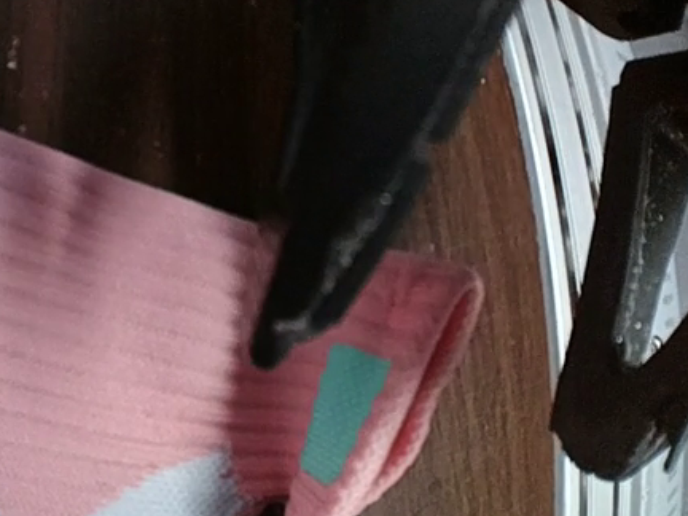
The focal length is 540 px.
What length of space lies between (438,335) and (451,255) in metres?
0.06

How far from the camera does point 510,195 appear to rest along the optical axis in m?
0.16

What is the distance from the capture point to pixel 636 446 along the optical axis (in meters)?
0.06

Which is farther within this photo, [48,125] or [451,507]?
[451,507]

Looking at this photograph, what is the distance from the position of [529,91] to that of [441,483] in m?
0.13

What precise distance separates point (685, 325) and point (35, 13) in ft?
0.39

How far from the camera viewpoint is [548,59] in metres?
0.19

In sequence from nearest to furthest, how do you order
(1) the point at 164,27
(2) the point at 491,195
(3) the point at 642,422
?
(3) the point at 642,422
(1) the point at 164,27
(2) the point at 491,195

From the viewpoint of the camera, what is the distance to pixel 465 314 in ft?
0.29

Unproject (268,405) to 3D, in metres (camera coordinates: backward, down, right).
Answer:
(-0.093, 0.026, -0.013)

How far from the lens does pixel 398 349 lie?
0.284 feet

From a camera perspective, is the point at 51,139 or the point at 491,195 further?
the point at 491,195

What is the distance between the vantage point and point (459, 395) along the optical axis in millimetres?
134

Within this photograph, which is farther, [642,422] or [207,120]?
[207,120]

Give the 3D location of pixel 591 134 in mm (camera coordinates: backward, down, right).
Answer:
(-204, -51, 104)

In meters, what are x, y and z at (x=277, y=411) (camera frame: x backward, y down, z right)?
(-0.093, 0.028, -0.012)

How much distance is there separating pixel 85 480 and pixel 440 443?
0.281 feet

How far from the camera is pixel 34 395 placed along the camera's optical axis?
2.75 inches

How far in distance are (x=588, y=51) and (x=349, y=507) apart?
219 millimetres

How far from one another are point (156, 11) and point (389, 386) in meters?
0.08

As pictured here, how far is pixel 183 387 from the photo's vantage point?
8.6cm

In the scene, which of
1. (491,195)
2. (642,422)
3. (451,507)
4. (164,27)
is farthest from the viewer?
(491,195)

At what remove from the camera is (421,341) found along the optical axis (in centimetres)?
8.5
